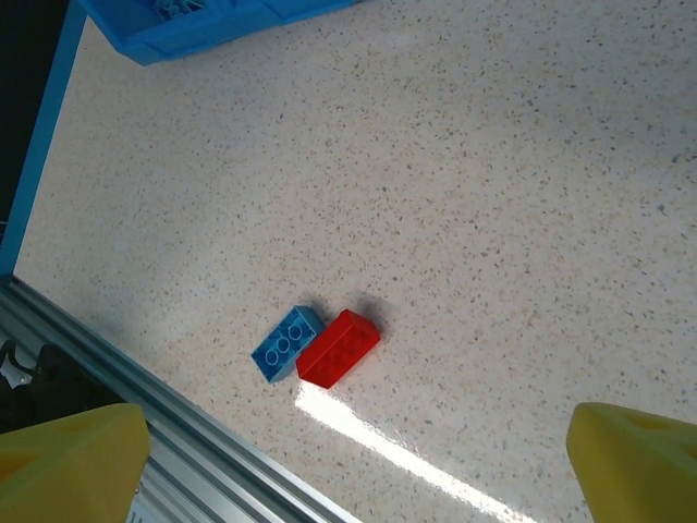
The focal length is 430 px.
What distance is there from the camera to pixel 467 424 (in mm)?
304

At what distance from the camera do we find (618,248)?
0.271m

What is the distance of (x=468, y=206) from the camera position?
31.8 cm

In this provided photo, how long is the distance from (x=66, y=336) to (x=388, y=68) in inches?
19.72

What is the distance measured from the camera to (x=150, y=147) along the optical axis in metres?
0.493

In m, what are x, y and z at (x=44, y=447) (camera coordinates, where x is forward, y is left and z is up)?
(0.070, 0.051, -0.030)

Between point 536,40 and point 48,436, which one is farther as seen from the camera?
point 536,40

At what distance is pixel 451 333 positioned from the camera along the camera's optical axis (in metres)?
0.315

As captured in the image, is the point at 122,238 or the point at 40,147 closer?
the point at 122,238

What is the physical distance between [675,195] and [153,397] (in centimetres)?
49.2

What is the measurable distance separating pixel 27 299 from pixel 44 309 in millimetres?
48

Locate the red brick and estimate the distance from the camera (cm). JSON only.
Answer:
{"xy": [339, 348], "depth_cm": 32.5}

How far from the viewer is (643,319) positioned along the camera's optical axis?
26.2 centimetres

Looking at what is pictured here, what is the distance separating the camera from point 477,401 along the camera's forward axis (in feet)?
0.991

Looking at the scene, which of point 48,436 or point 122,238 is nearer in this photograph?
point 48,436

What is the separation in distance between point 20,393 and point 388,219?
420 mm

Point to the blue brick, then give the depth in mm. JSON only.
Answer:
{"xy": [286, 344], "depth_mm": 367}

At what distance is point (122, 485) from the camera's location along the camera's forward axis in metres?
0.084

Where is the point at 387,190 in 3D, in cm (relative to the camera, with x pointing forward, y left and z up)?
(35.0, -3.0, 6.2)
